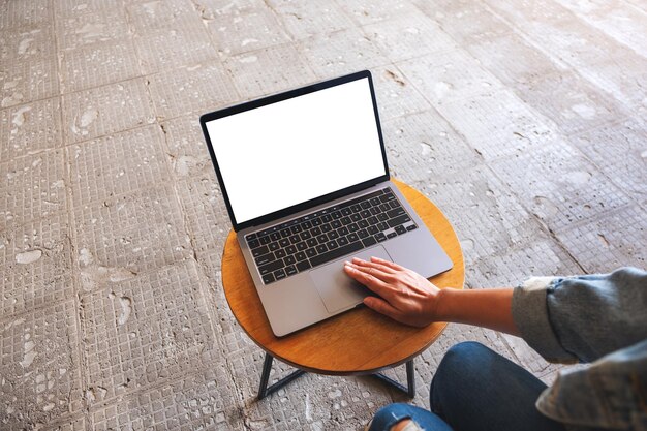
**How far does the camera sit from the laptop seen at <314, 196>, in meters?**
1.27 meters

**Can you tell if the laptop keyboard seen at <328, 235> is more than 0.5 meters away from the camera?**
yes

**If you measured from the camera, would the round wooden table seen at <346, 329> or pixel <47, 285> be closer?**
the round wooden table seen at <346, 329>

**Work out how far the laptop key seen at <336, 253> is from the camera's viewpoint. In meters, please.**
1.22 meters

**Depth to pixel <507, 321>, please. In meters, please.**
1.07 meters

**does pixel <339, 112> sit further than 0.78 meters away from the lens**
yes

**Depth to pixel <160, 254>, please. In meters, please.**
1.75 meters

